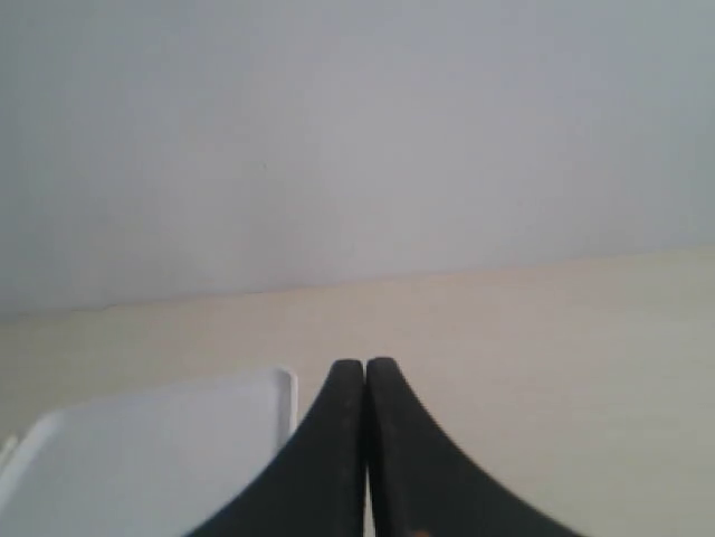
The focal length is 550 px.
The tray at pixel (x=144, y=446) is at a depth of 473 millimeters.
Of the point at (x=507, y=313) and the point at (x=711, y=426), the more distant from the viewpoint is the point at (x=507, y=313).
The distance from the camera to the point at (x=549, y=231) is 671 millimeters.
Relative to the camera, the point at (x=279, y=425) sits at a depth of 476 millimeters.
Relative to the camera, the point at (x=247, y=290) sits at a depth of 748 millimeters.
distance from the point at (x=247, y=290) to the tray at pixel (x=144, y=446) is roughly 299 millimeters
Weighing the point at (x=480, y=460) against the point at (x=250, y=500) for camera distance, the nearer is the point at (x=250, y=500).
